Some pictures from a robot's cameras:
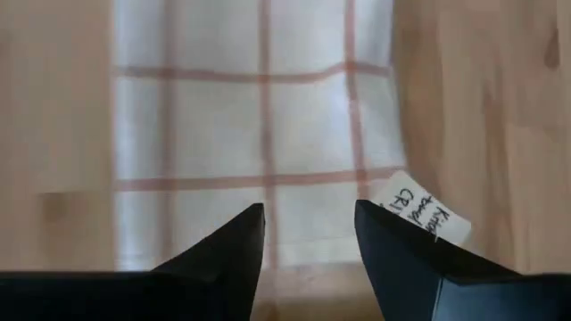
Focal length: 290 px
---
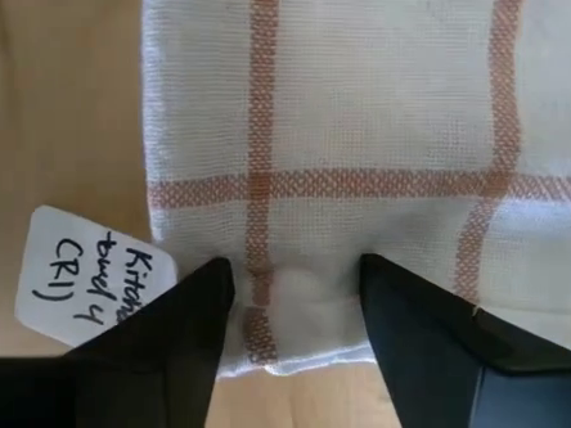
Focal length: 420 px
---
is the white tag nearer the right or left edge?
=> left
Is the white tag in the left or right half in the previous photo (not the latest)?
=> right
